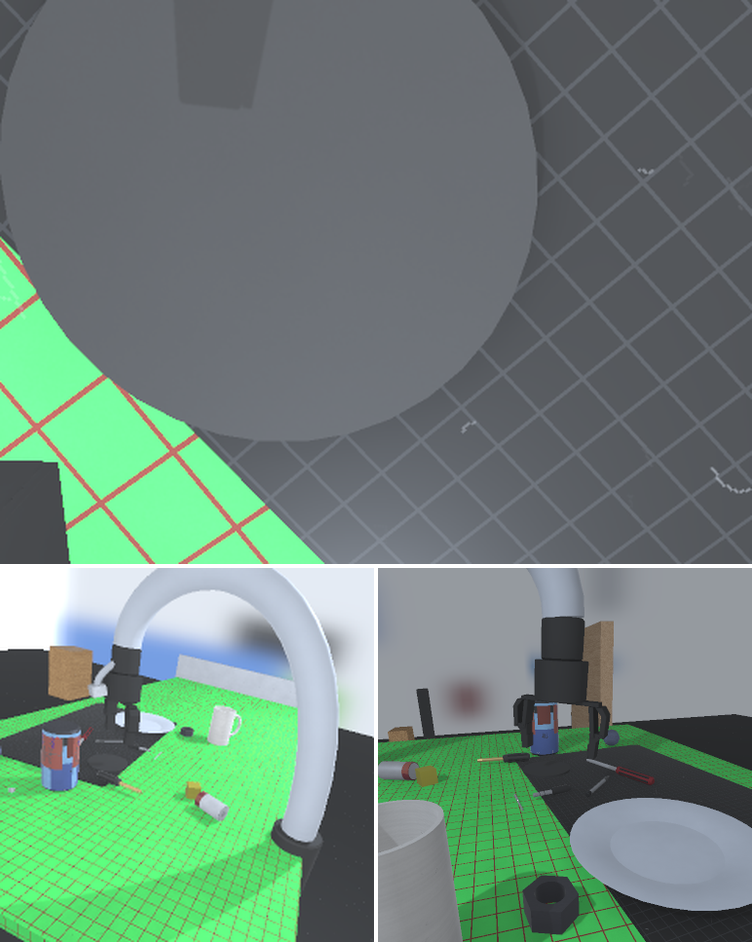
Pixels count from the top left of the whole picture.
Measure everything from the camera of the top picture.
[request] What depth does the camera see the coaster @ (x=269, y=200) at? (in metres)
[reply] 0.15 metres
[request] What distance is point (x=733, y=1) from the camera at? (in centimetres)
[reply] 13 centimetres
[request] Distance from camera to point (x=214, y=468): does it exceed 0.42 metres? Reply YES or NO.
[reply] NO
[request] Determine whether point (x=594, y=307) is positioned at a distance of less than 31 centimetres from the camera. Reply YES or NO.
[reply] YES
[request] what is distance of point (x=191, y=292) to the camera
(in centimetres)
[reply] 15 centimetres
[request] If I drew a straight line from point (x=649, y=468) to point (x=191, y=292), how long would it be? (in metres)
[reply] 0.09 metres
